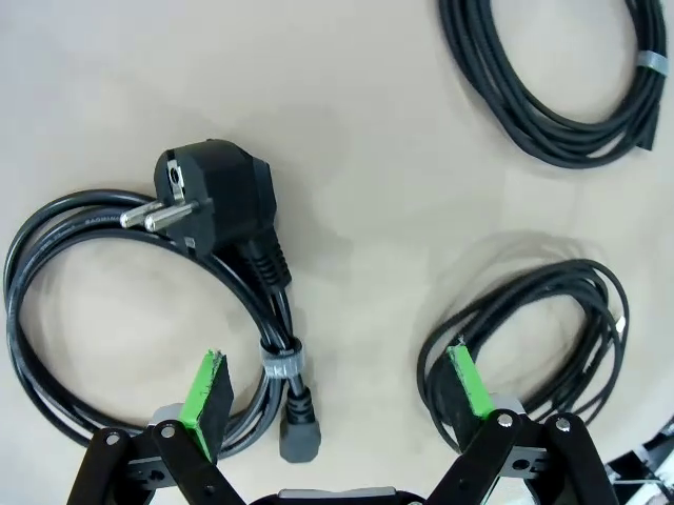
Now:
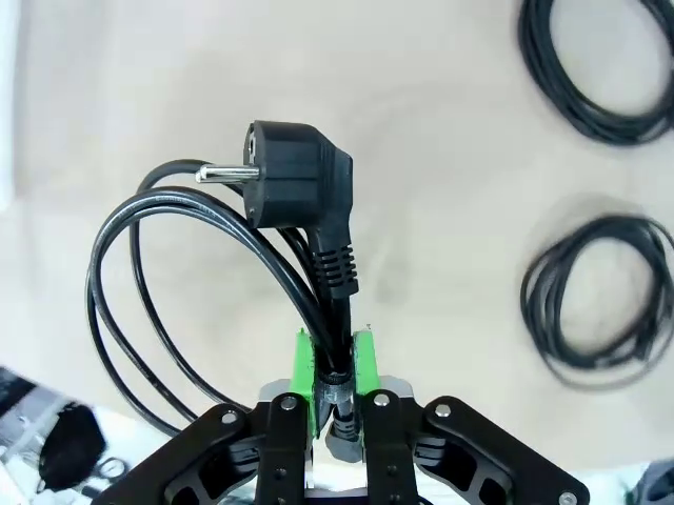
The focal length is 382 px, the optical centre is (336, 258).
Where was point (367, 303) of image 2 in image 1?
hidden
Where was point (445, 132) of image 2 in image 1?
[308, 148]
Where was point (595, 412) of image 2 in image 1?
hidden
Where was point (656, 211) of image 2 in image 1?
[602, 250]
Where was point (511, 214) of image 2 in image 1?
[408, 268]
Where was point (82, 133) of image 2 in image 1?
out of view
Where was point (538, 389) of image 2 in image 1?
[441, 455]
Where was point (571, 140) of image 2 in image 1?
[504, 159]
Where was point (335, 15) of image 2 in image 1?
out of view
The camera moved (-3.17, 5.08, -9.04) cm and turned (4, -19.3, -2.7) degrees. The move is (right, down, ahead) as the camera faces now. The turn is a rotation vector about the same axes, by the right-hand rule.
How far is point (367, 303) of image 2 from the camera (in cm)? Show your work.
In image 1: hidden, so can't triangulate
Estimated depth ≈ 28.6 cm
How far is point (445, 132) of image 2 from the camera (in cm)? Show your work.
In image 1: (308, 148)
Lens distortion: too large to triangulate
Estimated depth ≈ 23.6 cm
